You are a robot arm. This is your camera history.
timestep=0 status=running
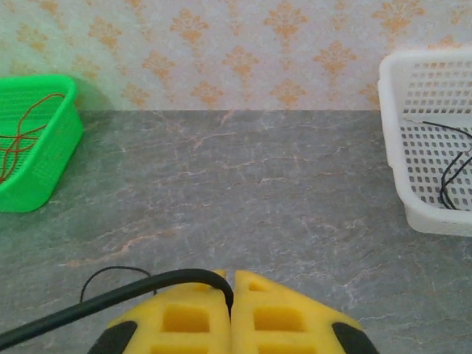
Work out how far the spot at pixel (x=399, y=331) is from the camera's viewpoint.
roughly 0.334 metres
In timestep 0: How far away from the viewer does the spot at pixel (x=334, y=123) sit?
roughly 0.517 metres
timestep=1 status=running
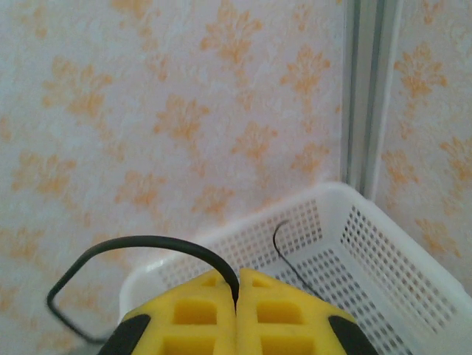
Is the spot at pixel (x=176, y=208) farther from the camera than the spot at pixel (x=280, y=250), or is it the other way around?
the spot at pixel (x=280, y=250)
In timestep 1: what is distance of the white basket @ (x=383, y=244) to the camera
roughly 0.362 metres
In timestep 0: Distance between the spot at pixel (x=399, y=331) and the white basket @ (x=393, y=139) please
roughly 0.205 metres
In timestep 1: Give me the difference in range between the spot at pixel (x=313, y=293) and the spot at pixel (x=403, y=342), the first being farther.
roughly 0.065 metres
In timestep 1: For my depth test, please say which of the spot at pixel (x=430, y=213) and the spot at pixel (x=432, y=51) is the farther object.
the spot at pixel (x=430, y=213)
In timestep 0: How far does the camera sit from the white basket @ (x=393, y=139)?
roughly 0.348 metres
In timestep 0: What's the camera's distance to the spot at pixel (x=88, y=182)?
roughly 0.528 metres
